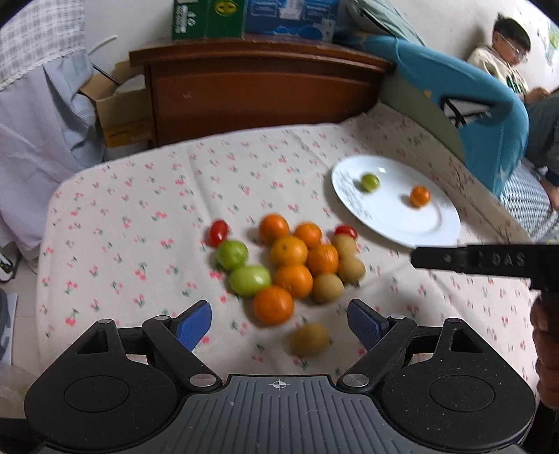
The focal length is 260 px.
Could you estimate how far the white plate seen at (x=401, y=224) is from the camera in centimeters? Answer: The photo places the white plate seen at (x=401, y=224) at a depth of 31.2 cm.
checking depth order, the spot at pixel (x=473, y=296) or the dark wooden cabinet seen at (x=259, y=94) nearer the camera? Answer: In this photo, of the spot at pixel (x=473, y=296) and the dark wooden cabinet seen at (x=259, y=94), the one closer to the camera is the spot at pixel (x=473, y=296).
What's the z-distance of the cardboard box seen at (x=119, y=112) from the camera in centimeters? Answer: The z-distance from the camera to the cardboard box seen at (x=119, y=112) is 44.1 cm.
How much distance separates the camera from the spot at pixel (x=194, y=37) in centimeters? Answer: The z-distance from the camera to the spot at pixel (x=194, y=37) is 29.5 cm.
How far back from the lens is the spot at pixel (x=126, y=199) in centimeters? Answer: The spot at pixel (x=126, y=199) lies at roughly 28.7 cm from the camera.
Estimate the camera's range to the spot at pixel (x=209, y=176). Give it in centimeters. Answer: The estimated depth of the spot at pixel (x=209, y=176) from the camera is 32.8 cm.
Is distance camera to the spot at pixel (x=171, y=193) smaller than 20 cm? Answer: no
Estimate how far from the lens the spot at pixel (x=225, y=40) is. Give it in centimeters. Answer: The camera is separated from the spot at pixel (x=225, y=40) by 30.9 cm.
